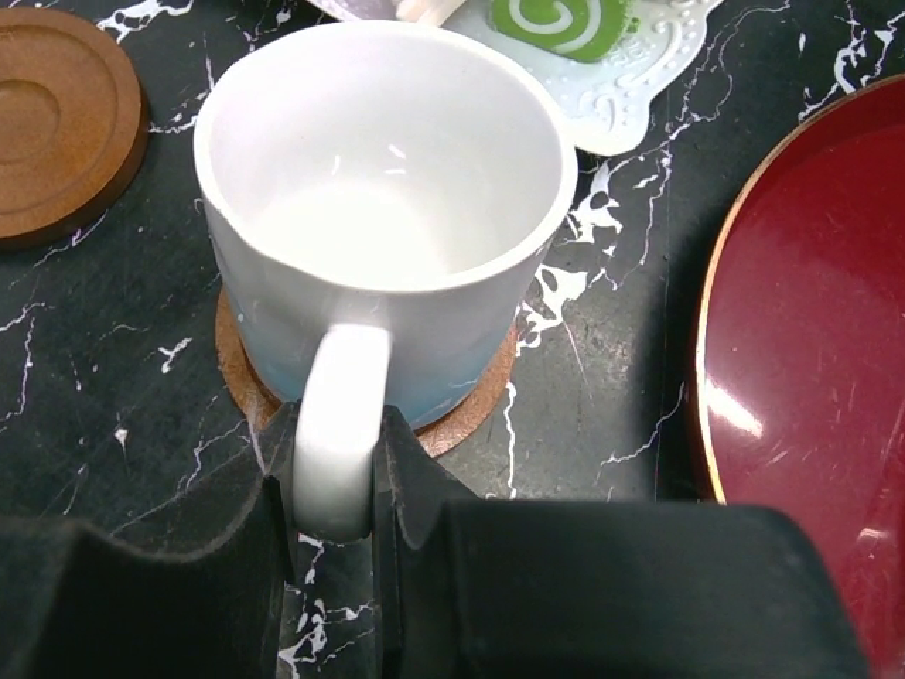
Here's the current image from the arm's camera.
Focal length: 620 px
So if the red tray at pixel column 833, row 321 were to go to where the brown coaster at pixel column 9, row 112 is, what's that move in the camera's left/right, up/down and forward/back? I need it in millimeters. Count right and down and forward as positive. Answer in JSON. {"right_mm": -328, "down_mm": -87, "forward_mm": 16}
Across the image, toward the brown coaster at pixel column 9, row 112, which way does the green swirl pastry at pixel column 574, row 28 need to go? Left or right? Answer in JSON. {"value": "left"}
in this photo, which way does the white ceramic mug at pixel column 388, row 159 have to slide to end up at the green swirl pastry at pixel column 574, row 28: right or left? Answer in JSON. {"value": "right"}
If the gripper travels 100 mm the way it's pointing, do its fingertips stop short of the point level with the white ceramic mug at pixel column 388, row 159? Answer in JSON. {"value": false}
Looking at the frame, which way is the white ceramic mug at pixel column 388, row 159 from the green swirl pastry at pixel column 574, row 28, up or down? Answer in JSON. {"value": "down"}
